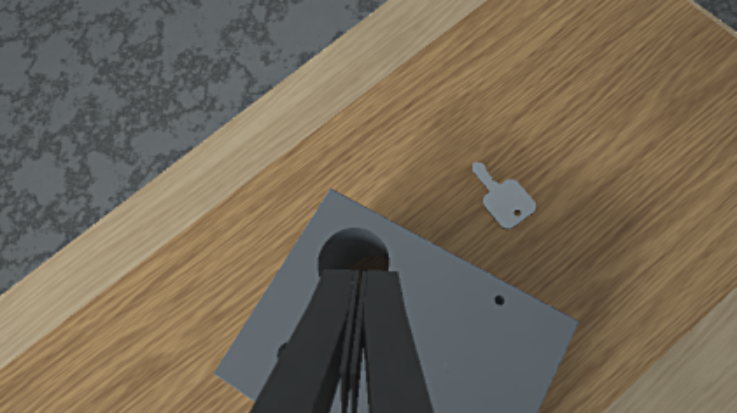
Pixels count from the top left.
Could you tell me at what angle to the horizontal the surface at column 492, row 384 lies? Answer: 0°
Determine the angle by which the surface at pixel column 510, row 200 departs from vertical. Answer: 89°
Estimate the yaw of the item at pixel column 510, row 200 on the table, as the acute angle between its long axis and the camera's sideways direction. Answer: 55°
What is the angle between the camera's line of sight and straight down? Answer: 19°
